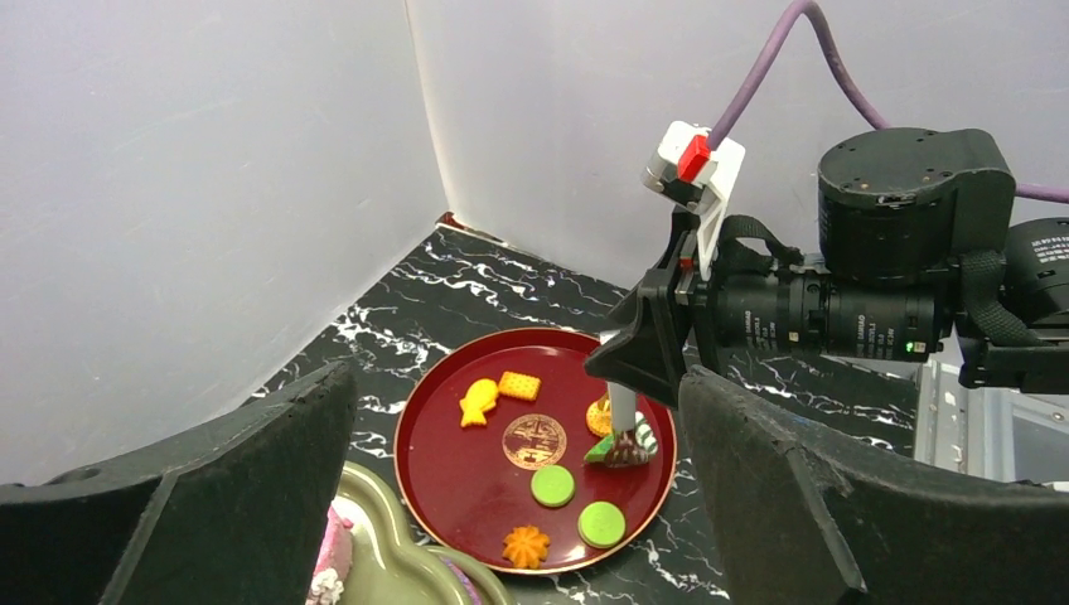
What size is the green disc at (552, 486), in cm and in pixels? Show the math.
Physical span ≈ 4.5 cm
Edge pixels: (531, 486), (575, 486)
Span in the image = 575 - 531 = 44 px
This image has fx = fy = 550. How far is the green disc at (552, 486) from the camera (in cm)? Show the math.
Distance from the camera = focal length × physical span / span in the image = 550 × 4.5 / 44 = 56.2 cm
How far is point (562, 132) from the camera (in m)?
0.707
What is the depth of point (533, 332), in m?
0.698
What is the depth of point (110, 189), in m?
0.500
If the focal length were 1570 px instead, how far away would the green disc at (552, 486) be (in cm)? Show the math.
Distance from the camera = focal length × physical span / span in the image = 1570 × 4.5 / 44 = 160.6 cm
